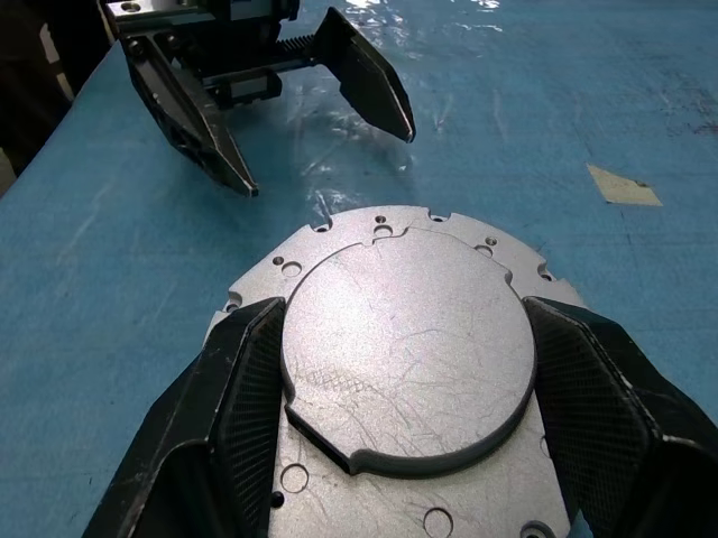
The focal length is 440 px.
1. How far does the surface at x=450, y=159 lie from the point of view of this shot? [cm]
Estimated at 22.1 centimetres.
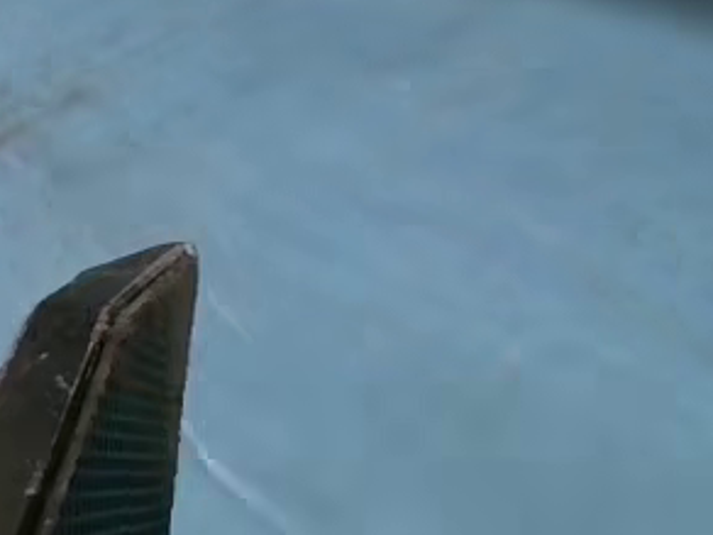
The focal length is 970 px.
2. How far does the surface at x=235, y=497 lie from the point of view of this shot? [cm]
Estimated at 20.4 centimetres.
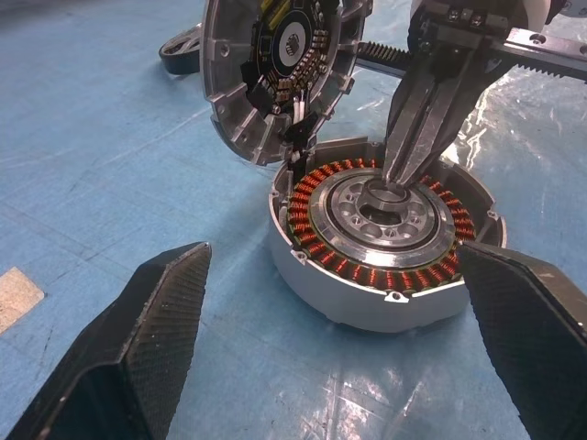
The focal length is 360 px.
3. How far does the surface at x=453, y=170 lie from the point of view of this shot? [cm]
Estimated at 16.0 centimetres.
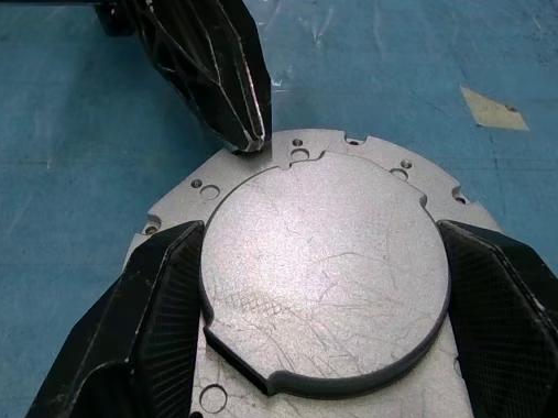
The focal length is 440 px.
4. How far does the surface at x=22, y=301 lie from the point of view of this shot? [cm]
Estimated at 13.2 centimetres.
